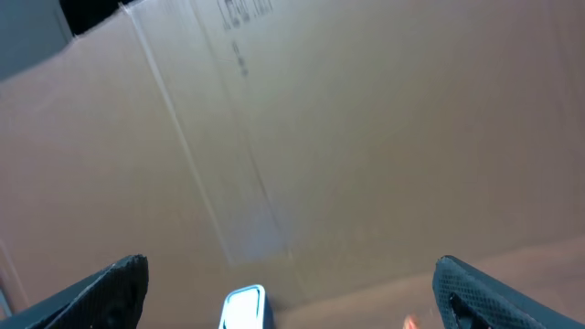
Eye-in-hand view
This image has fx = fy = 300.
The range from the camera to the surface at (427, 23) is 550 mm.
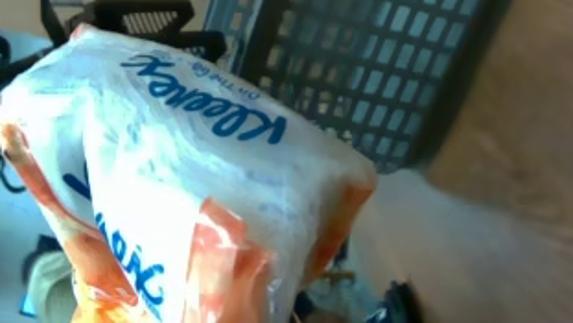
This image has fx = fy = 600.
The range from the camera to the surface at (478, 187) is 641 mm.
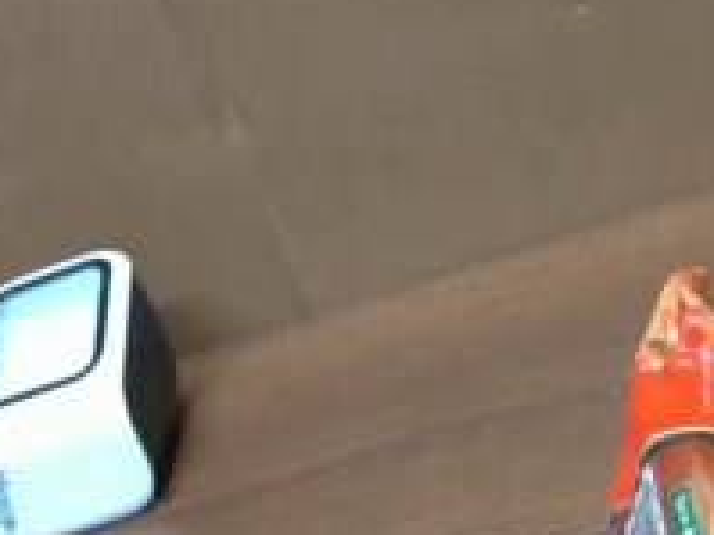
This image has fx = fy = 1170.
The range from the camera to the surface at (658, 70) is 596 mm.
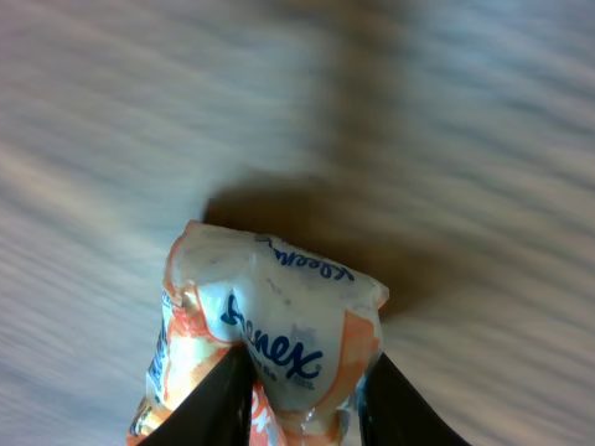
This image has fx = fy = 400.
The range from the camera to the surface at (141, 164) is 96 mm.
